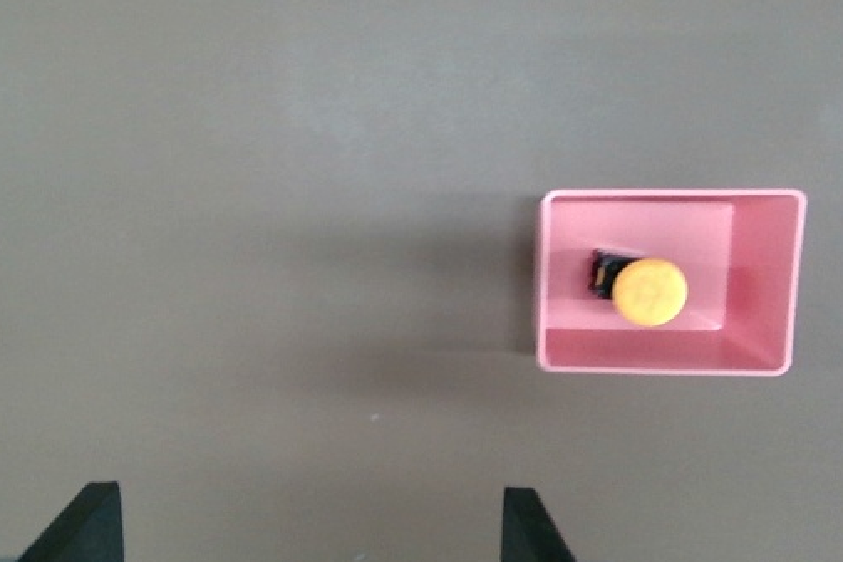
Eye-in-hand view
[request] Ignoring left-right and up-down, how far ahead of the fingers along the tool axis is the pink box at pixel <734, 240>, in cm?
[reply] 27.2 cm.
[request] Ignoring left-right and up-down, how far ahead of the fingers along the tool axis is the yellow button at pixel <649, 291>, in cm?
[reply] 19.7 cm.
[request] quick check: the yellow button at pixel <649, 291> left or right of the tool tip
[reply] Right.
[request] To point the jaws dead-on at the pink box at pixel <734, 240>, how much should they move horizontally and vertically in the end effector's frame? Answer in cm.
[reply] Right: 26.3 cm; up: 4.6 cm.
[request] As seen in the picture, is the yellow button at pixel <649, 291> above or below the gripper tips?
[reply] Above.
